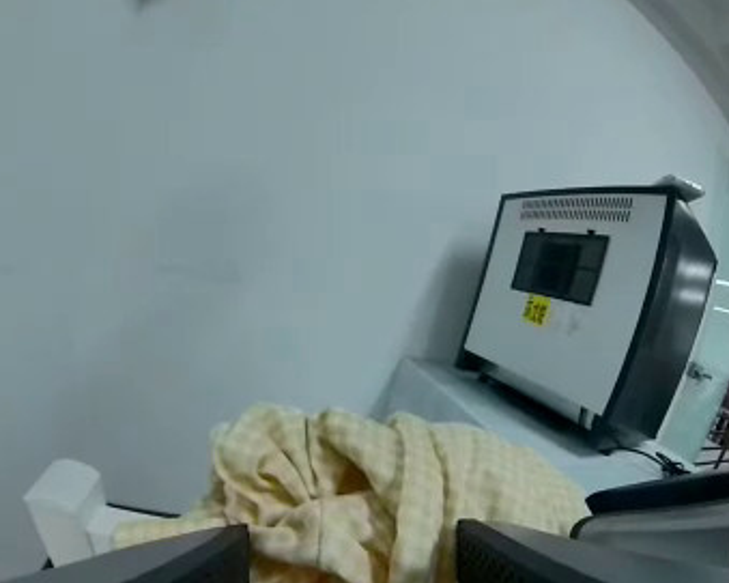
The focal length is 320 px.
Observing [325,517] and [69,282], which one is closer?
[325,517]

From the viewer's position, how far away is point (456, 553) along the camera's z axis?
7.5 cm

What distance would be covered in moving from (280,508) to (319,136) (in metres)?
0.866

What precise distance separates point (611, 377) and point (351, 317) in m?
0.610

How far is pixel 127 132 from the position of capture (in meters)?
0.696

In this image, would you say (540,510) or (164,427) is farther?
(164,427)

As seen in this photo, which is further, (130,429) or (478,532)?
(130,429)

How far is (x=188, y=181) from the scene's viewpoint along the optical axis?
0.744 m

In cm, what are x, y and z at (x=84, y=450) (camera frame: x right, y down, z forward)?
(-82.8, 42.3, 69.1)

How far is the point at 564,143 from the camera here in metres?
0.969

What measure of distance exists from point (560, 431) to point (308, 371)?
24.58 inches

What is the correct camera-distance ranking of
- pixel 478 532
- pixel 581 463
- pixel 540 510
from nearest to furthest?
pixel 478 532 < pixel 540 510 < pixel 581 463

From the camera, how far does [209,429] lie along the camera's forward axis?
78.7 cm

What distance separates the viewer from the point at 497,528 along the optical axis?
6.9 centimetres

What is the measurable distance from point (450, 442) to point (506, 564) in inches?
2.09

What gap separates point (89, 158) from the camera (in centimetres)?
66.9

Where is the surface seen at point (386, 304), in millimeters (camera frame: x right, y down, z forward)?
(58, 34, 880)

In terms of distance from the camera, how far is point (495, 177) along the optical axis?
3.028 feet

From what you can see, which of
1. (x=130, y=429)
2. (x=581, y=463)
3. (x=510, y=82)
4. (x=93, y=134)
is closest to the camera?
(x=581, y=463)

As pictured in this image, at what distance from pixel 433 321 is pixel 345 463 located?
843mm

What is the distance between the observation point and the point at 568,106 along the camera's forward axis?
96.6 cm

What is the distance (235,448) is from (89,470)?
0.086 m

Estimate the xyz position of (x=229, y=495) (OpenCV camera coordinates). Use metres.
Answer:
(-0.044, 0.064, 0.086)
